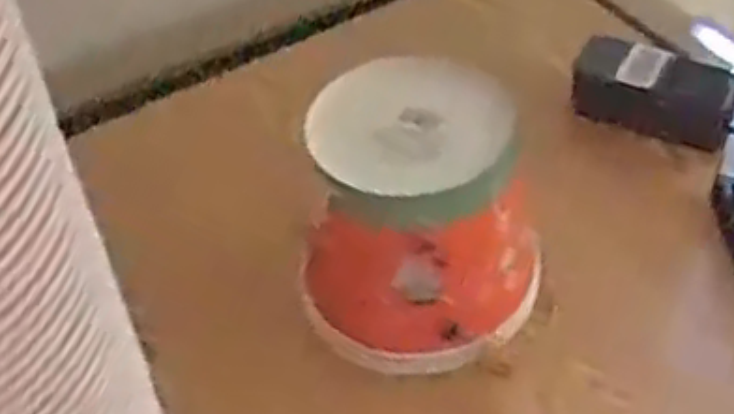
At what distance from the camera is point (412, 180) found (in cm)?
68.1

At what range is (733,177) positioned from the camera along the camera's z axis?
83.3 cm

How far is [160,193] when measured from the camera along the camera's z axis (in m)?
1.04

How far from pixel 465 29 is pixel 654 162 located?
0.28 meters

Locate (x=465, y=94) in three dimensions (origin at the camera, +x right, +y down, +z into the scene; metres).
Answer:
(0.062, -0.070, 0.711)

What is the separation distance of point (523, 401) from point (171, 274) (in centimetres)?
43.4

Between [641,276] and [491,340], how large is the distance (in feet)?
0.41

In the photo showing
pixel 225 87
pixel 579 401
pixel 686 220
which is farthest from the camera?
pixel 225 87

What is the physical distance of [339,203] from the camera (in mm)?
685

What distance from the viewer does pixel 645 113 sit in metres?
0.86

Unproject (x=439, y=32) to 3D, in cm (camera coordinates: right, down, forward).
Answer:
(6.7, -16.3, 105.5)

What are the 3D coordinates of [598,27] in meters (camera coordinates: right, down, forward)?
(0.211, -0.164, 1.014)

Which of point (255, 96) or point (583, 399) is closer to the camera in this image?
point (583, 399)

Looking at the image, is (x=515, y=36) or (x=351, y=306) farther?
(x=515, y=36)

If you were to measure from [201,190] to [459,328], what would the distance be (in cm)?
37.8

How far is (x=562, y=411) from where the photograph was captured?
72.7 centimetres

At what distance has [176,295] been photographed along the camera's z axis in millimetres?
1068

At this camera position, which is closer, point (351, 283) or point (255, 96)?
point (351, 283)

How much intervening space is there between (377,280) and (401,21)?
38.5 cm

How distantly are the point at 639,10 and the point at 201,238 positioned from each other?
0.48 meters

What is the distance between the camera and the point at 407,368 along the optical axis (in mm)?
749

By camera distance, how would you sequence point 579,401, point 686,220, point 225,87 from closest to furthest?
point 579,401, point 686,220, point 225,87

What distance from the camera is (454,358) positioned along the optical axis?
2.437 ft
